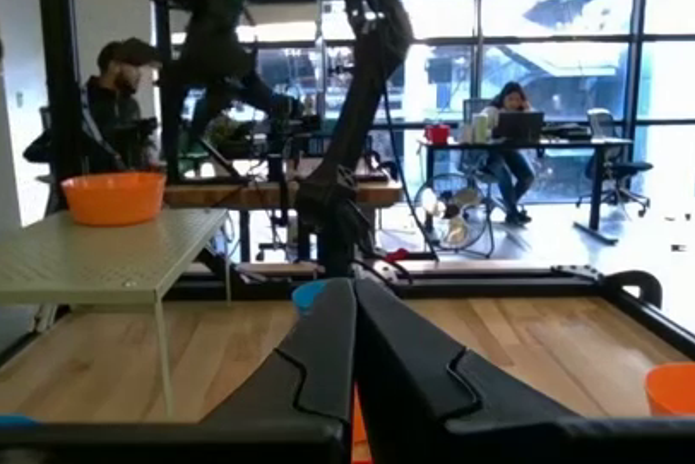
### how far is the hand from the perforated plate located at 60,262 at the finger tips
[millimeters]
433

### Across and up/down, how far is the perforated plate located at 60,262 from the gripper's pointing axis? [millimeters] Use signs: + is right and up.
[-226, -150]

